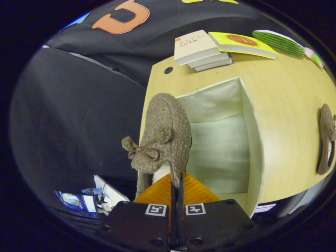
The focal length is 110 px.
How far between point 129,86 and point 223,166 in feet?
2.938

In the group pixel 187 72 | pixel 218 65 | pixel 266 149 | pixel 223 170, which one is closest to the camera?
pixel 266 149

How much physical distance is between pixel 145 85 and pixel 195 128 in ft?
2.451

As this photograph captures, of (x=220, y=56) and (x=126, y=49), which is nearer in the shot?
(x=220, y=56)

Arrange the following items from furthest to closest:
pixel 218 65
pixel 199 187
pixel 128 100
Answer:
pixel 128 100, pixel 218 65, pixel 199 187

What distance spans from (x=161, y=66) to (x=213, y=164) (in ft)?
1.951

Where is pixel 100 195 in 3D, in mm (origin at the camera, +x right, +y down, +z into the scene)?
(-579, 647, 650)

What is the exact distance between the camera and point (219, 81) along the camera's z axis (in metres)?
0.345

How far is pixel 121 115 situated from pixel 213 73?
736 mm

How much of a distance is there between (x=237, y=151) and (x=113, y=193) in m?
0.773

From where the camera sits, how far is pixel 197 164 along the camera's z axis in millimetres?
323

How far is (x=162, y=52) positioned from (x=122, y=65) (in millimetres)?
295

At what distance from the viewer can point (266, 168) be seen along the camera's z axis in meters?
0.198

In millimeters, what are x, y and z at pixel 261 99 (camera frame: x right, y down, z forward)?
(274, -95, 248)

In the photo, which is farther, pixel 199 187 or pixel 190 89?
pixel 190 89

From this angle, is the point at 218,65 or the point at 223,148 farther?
the point at 218,65

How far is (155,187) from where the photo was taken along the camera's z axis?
0.098 m

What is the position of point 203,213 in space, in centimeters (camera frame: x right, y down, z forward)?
(2.1, 6.4, 5.0)

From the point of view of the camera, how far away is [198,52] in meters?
0.287

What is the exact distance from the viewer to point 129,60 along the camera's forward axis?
0.606 metres

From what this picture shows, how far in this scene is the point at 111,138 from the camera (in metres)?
0.819

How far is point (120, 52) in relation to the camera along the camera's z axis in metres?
0.508

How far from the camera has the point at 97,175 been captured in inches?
29.39
